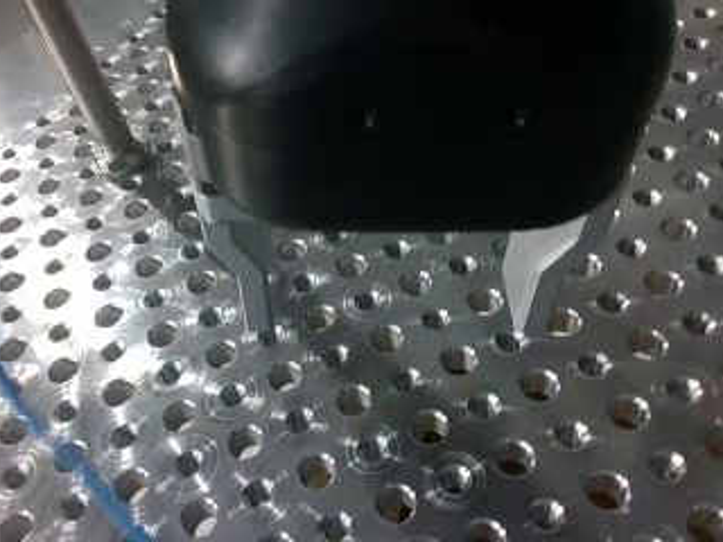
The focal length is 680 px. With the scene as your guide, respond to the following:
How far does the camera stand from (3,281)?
0.216 metres

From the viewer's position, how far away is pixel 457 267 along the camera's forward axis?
19.5 centimetres

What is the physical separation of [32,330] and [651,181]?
18.6cm

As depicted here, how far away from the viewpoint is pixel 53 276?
8.45 inches

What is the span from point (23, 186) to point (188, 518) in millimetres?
150

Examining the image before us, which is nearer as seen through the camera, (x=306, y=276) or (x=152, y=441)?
(x=152, y=441)

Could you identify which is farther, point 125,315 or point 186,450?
point 125,315

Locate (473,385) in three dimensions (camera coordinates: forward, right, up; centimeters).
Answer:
(16.7, 2.7, -2.8)

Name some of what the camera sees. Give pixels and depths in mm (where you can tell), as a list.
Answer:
- table [443,430]: 165 mm
- metal post [82,80]: 217 mm
- cable [68,461]

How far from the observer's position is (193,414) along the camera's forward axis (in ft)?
0.576

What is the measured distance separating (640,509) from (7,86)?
0.289 m

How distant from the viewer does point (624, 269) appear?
0.183 metres

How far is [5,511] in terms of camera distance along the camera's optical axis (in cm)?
16.3

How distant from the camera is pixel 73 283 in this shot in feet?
0.693

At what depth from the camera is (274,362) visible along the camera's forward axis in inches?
7.10

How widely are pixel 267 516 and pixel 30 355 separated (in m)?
0.090

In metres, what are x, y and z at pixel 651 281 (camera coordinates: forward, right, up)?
(0.181, 0.075, -0.003)

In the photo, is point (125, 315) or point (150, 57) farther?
point (150, 57)
